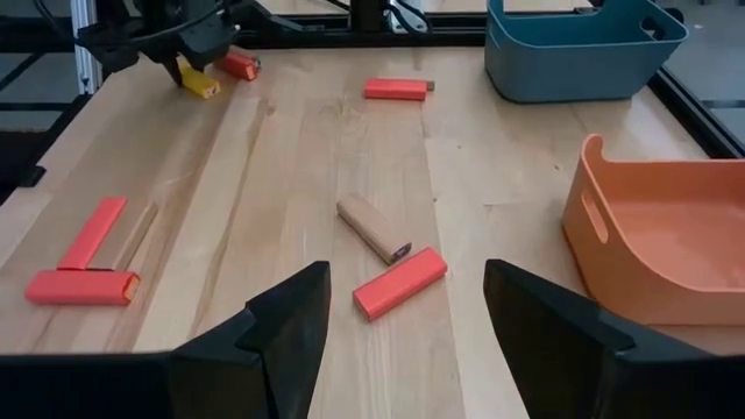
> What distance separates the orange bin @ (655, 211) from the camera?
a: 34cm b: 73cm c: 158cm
a
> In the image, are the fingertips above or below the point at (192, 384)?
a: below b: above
b
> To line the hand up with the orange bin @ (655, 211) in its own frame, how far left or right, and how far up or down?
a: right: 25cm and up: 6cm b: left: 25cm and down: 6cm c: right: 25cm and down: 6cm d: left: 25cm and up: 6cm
c
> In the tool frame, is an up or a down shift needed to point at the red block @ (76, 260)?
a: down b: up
a
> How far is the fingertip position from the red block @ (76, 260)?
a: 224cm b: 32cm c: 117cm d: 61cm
b
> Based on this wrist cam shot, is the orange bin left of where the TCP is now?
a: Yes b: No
b
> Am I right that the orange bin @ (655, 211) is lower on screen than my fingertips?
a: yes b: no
b
